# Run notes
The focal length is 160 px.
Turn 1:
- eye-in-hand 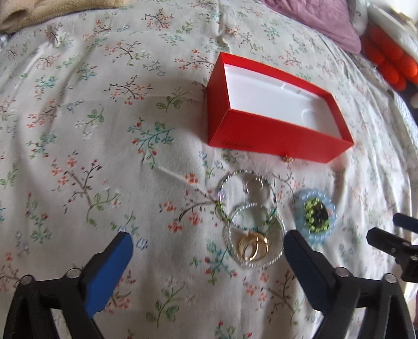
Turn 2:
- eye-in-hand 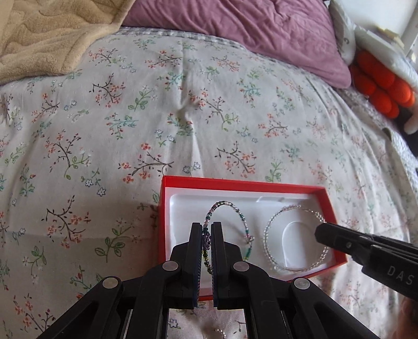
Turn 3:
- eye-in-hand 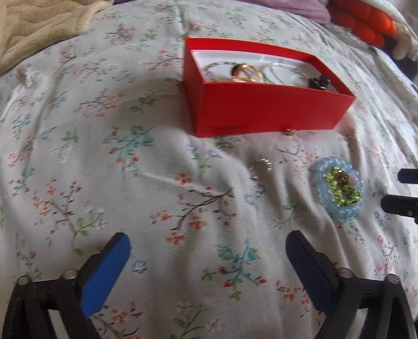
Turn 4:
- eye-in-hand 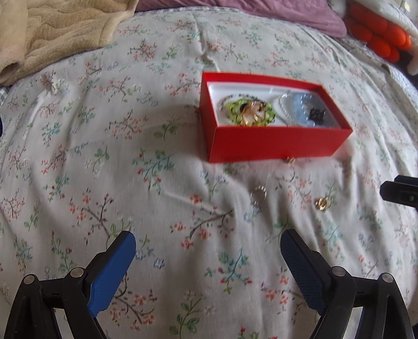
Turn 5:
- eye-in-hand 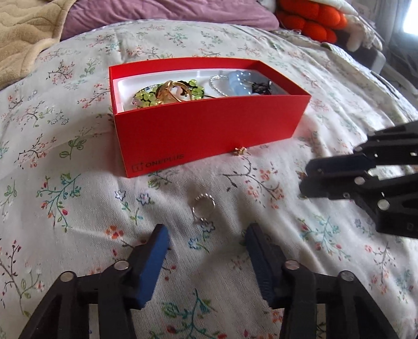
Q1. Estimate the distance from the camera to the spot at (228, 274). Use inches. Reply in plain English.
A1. Maybe 4.2 inches.

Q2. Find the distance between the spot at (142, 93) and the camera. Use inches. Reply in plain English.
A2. It's 5.3 inches away.

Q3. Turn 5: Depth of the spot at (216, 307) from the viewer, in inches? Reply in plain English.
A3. 3.6 inches from the camera.

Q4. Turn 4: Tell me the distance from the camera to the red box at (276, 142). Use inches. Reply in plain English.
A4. Roughly 7.5 inches.

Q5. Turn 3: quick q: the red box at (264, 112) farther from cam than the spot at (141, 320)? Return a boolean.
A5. true

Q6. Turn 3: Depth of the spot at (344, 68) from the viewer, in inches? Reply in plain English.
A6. I'd estimate 12.0 inches.

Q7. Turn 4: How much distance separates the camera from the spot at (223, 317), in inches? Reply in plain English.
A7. 5.2 inches or so.

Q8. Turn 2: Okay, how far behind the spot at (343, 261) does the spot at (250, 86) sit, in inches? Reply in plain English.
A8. 6.1 inches.

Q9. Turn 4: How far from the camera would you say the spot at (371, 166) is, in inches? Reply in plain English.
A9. The depth is 8.9 inches.

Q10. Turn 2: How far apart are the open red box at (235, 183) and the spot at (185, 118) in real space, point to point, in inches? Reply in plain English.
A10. Somewhere around 5.4 inches.

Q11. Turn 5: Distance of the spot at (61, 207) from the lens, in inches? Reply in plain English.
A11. Somewhere near 4.3 inches.

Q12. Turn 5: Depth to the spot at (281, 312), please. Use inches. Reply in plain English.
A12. That's 3.7 inches.

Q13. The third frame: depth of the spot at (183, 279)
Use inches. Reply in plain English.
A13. The spot at (183, 279) sits about 4.3 inches away.

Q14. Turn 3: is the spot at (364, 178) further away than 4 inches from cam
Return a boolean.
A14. true

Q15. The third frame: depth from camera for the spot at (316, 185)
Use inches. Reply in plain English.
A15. It's 6.3 inches away.

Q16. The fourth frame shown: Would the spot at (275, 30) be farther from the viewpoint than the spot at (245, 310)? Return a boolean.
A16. true

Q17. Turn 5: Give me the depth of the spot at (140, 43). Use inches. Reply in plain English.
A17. I'd estimate 10.9 inches.

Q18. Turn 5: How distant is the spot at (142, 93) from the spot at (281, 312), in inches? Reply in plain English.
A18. Roughly 7.3 inches.

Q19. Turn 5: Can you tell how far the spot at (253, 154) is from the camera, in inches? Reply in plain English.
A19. Depth: 6.7 inches.

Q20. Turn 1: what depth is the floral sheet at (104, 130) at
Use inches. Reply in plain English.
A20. Maybe 6.7 inches.

